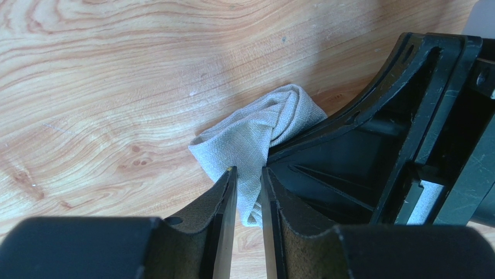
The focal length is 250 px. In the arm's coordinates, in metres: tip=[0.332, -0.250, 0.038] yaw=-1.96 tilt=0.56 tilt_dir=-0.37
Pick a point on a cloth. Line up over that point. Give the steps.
Cloth: at (234, 143)
Going straight down, the gripper lands at: (249, 170)
Gap right in the picture ≈ -0.010 m
Gap up in the picture ≈ 0.016 m
Picture right, in the arm's axes = (cos(yaw), sin(yaw)) = (cos(-1.96), sin(-1.96)) = (-0.379, -0.925)
Picture up, in the arm's axes = (-sin(yaw), cos(yaw)) = (0.925, -0.379)
Move = gap right × picture right + gap up × picture up = -0.010 × (-0.379, -0.925) + 0.016 × (0.925, -0.379) = (0.019, 0.003) m
Target = tip + move = (0.332, -0.250) + (0.019, 0.003) = (0.351, -0.247) m
Distance to move = √(0.019² + 0.003²) = 0.019 m
Lined up before moving (within 0.02 m)? 0.019 < 0.02, so yes
